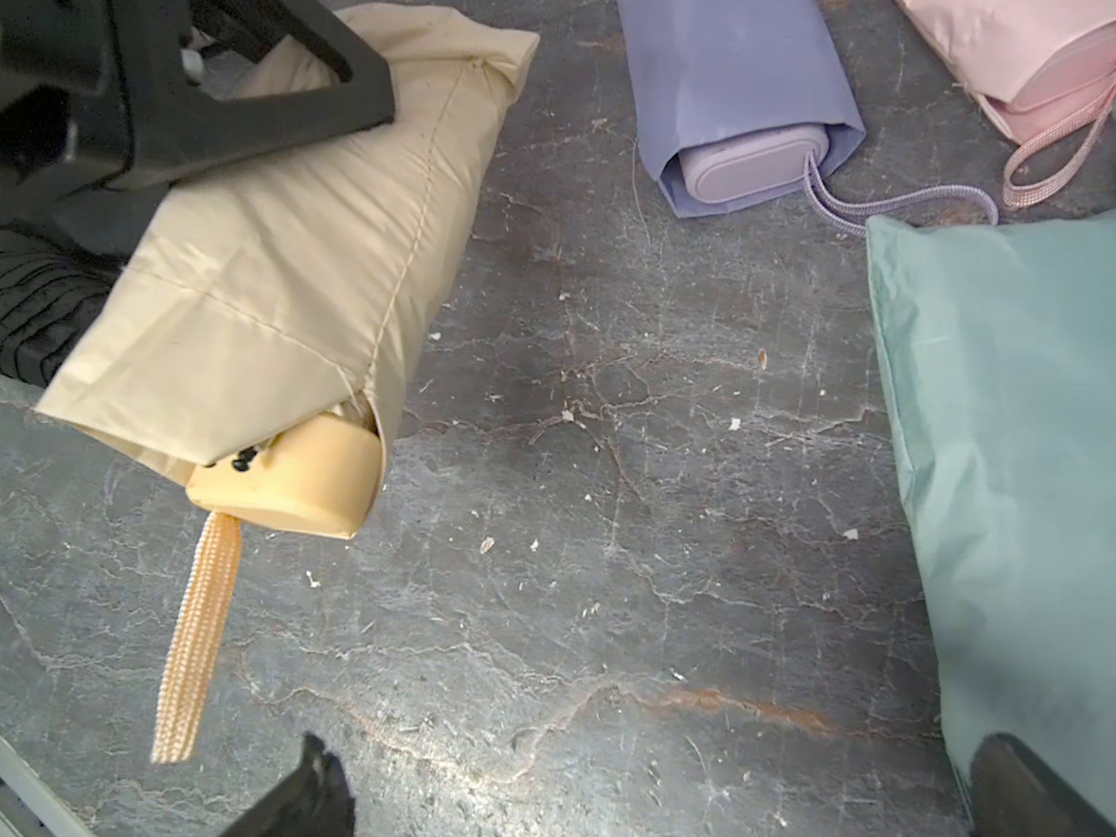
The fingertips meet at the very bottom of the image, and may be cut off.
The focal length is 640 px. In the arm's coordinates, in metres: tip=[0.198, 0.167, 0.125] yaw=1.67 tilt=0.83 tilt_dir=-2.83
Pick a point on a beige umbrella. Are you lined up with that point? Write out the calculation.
Beige umbrella: pixel (291, 484)
Where the gripper would land, going straight down: (735, 742)
Error right in the picture ≈ -0.094 m
Error up in the picture ≈ 0.057 m
Picture right, in the arm's axes = (cos(yaw), sin(yaw)) = (cos(1.67), sin(1.67)) = (-0.099, 0.995)
Picture up, in the arm's axes = (-sin(yaw), cos(yaw)) = (-0.995, -0.099)
Move = error right × picture right + error up × picture up = -0.094 × (-0.099, 0.995) + 0.057 × (-0.995, -0.099) = (-0.047, -0.099) m
New position = tip + move = (0.198, 0.167) + (-0.047, -0.099) = (0.151, 0.068) m
Length of the move = √((-0.047)² + (-0.099)²) = 0.110 m
Lined up (within 0.02 m)? 0.110 ≥ 0.02, so no
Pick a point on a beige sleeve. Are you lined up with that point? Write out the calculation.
Beige sleeve: pixel (285, 226)
Where the gripper would land, going straight down: (735, 742)
Error right in the picture ≈ -0.097 m
Error up in the picture ≈ 0.116 m
Picture right, in the arm's axes = (cos(yaw), sin(yaw)) = (cos(1.67), sin(1.67)) = (-0.099, 0.995)
Picture up, in the arm's axes = (-sin(yaw), cos(yaw)) = (-0.995, -0.099)
Move = error right × picture right + error up × picture up = -0.097 × (-0.099, 0.995) + 0.116 × (-0.995, -0.099) = (-0.106, -0.108) m
New position = tip + move = (0.198, 0.167) + (-0.106, -0.108) = (0.092, 0.059) m
Length of the move = √((-0.106)² + (-0.108)²) = 0.151 m
Lined up (within 0.02 m)? 0.151 ≥ 0.02, so no
